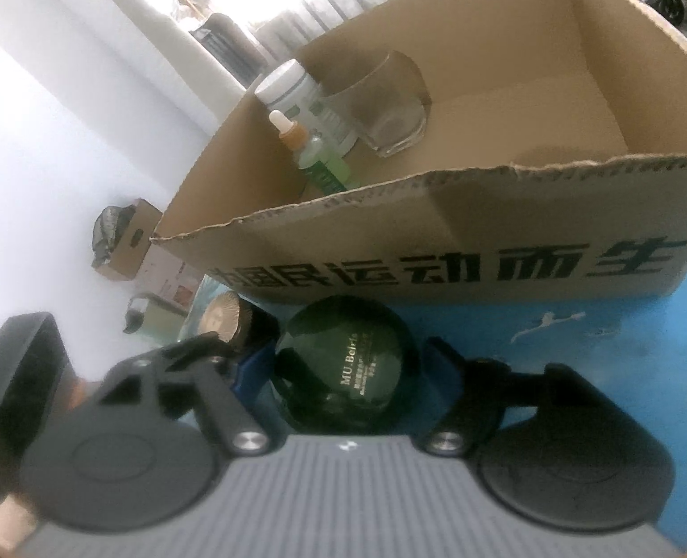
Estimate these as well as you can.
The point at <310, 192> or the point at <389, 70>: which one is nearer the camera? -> The point at <389, 70>.
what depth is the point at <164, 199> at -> 1081 mm.
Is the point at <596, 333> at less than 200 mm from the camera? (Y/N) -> Y.
